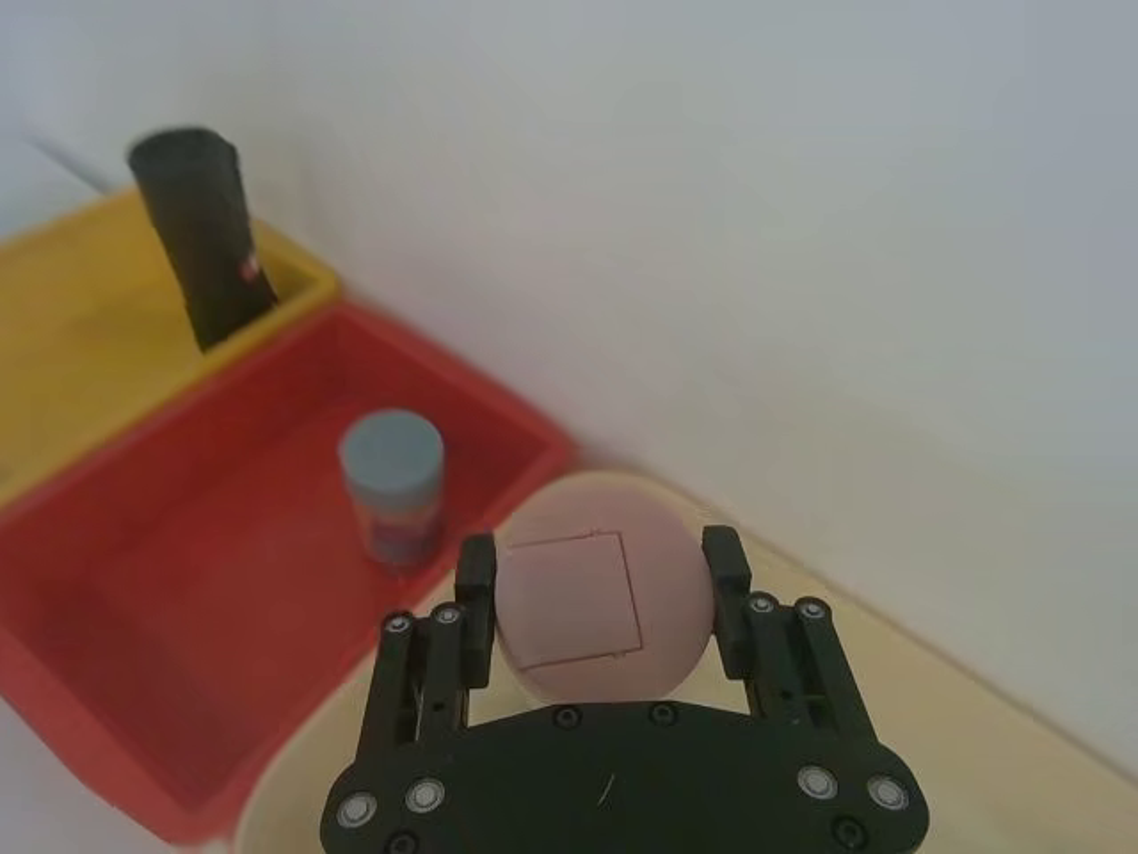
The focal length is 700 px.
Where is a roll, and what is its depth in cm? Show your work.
Location: (201, 249)
Edge pixels: (171, 129), (247, 327)
Apparent size = √((247 − 171)² + (327 − 129)²) = 212 px
True size ≈ 10.9 cm
Depth = focal length × true size / apparent size = 700 × 10.9 / 212 = 36.0 cm
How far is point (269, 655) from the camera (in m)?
0.346
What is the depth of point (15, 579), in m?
0.321
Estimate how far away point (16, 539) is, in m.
0.311
